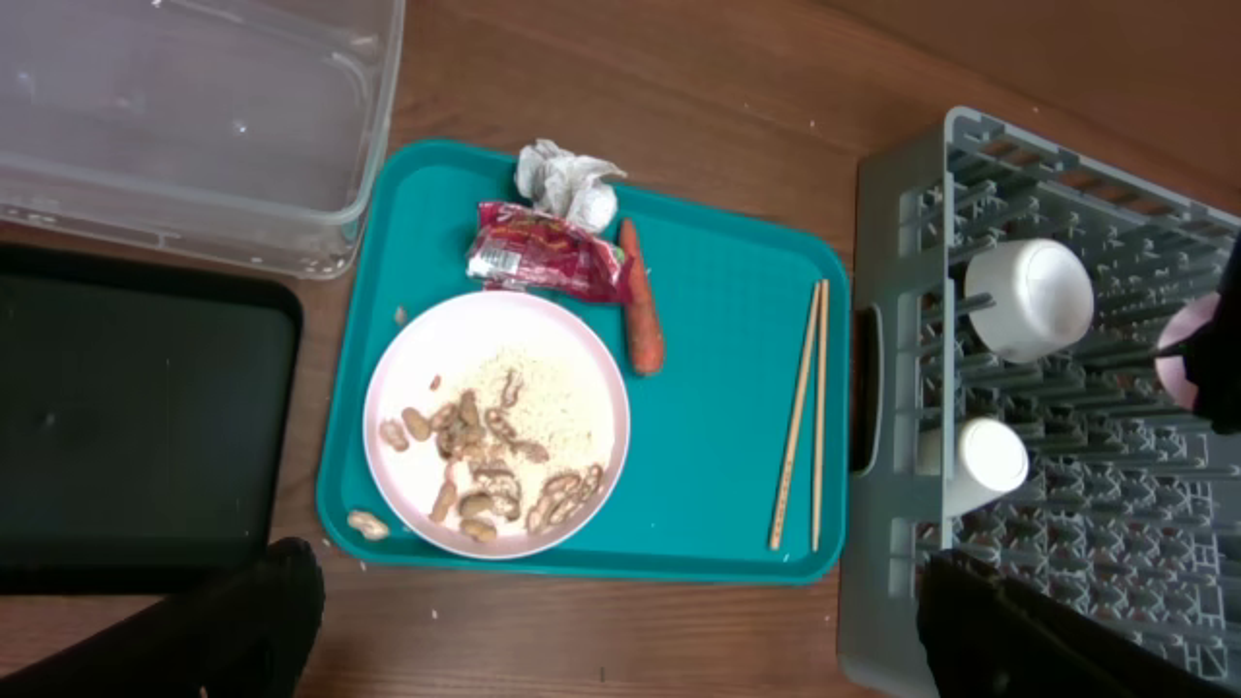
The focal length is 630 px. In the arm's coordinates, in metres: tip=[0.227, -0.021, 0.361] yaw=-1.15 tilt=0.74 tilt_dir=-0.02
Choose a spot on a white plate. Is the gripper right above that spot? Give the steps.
White plate: pixel (437, 349)
Going straight down, the gripper lands at: (426, 498)
Offset right in the picture: about 0.000 m
Offset up in the picture: about 0.102 m
Picture right, in the arm's axes = (cos(yaw), sin(yaw)) = (cos(-1.15), sin(-1.15)) = (0.408, -0.913)
Picture up, in the arm's axes = (-sin(yaw), cos(yaw)) = (0.913, 0.408)
Move = offset right * picture right + offset up * picture up = 0.000 * (0.408, -0.913) + 0.102 * (0.913, 0.408) = (0.093, 0.042) m
Goal = tip + move = (0.227, -0.021) + (0.093, 0.042) = (0.320, 0.021) m
Length of the move = sqrt(0.093^2 + 0.042^2) = 0.102 m
Lined up (within 0.02 m)? 0.102 >= 0.02, so no
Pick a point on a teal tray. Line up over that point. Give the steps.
Teal tray: pixel (718, 507)
Going straight down, the gripper lands at: (426, 498)
Offset right in the picture: about 0.228 m
Offset up in the picture: about -0.007 m
Picture right, in the arm's axes = (cos(yaw), sin(yaw)) = (cos(-1.15), sin(-1.15)) = (0.408, -0.913)
Picture up, in the arm's axes = (-sin(yaw), cos(yaw)) = (0.913, 0.408)
Move = offset right * picture right + offset up * picture up = 0.228 * (0.408, -0.913) + (-0.007) * (0.913, 0.408) = (0.087, -0.211) m
Goal = tip + move = (0.227, -0.021) + (0.087, -0.211) = (0.314, -0.232) m
Length of the move = sqrt(0.087^2 + (-0.211)^2) = 0.228 m
Lined up to begin with (within 0.02 m)? 0.228 >= 0.02, so no
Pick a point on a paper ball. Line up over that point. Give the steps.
Paper ball: pixel (565, 183)
Going straight down, the gripper lands at: (426, 498)
Offset right in the picture: about 0.075 m
Offset up in the picture: about 0.222 m
Picture right, in the arm's axes = (cos(yaw), sin(yaw)) = (cos(-1.15), sin(-1.15)) = (0.408, -0.913)
Picture up, in the arm's axes = (-sin(yaw), cos(yaw)) = (0.913, 0.408)
Move = offset right * picture right + offset up * picture up = 0.075 * (0.408, -0.913) + 0.222 * (0.913, 0.408) = (0.233, 0.022) m
Goal = tip + move = (0.227, -0.021) + (0.233, 0.022) = (0.460, 0.001) m
Length of the move = sqrt(0.233^2 + 0.022^2) = 0.234 m
Lined up to begin with (within 0.02 m)? 0.234 >= 0.02, so no
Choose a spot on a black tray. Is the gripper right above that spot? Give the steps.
Black tray: pixel (134, 427)
Going straight down, the gripper lands at: (426, 498)
Offset right in the picture: about -0.175 m
Offset up in the picture: about 0.041 m
Picture right, in the arm's axes = (cos(yaw), sin(yaw)) = (cos(-1.15), sin(-1.15)) = (0.408, -0.913)
Picture up, in the arm's axes = (-sin(yaw), cos(yaw)) = (0.913, 0.408)
Move = offset right * picture right + offset up * picture up = -0.175 * (0.408, -0.913) + 0.041 * (0.913, 0.408) = (-0.034, 0.177) m
Goal = tip + move = (0.227, -0.021) + (-0.034, 0.177) = (0.193, 0.156) m
Length of the move = sqrt((-0.034)^2 + 0.177^2) = 0.180 m
Lined up (within 0.02 m)? 0.180 >= 0.02, so no
